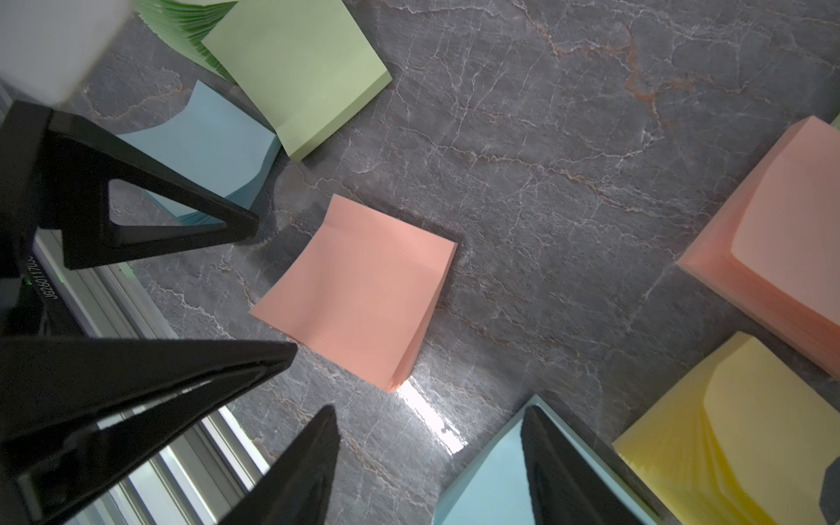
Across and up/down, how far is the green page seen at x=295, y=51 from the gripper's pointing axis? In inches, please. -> Left: 3.2 inches / up: 4.3 inches.
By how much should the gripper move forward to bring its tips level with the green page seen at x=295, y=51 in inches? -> ~5.7 inches.
